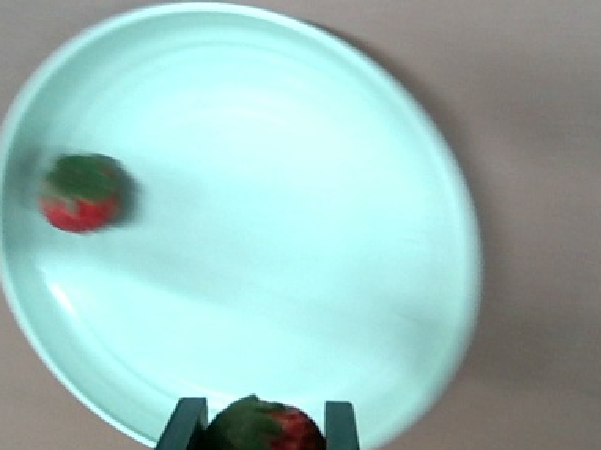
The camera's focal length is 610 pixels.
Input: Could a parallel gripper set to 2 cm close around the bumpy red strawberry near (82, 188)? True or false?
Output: False
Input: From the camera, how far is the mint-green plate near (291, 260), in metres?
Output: I'd say 0.26 m.
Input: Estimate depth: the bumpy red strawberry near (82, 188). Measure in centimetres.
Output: It's roughly 25 cm from the lens.
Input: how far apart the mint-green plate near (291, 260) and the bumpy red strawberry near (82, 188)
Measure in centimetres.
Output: Roughly 9 cm in a straight line.
